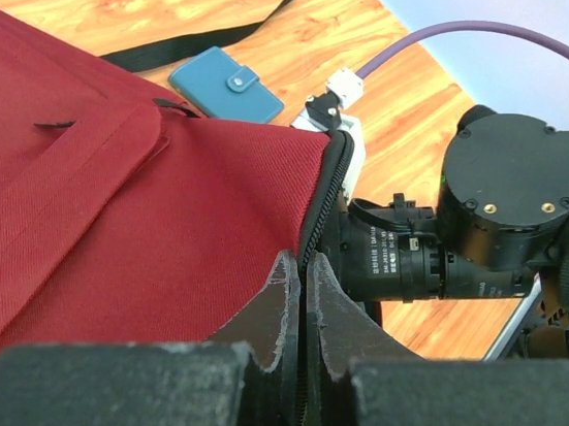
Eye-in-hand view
<question>Checking: how far is point 304,36 from my camera right now in meters? Use a full sentence.</question>
<answer>In camera coordinates, point 304,36 has a depth of 0.575 meters.</answer>
<question>Point 446,218 — depth in meters? Use a full sentence.</question>
<answer>The distance between the lens and point 446,218 is 0.195 meters.</answer>
<question>What's the range from the camera to point 556,385 in meters? Use a full sentence.</question>
<answer>Seen from the camera, point 556,385 lies at a depth of 0.031 meters.</answer>
<question>How far does point 537,258 lie from the point of view of this shot in meters? Use a full sentence.</question>
<answer>Point 537,258 has a depth from the camera of 0.197 meters.</answer>
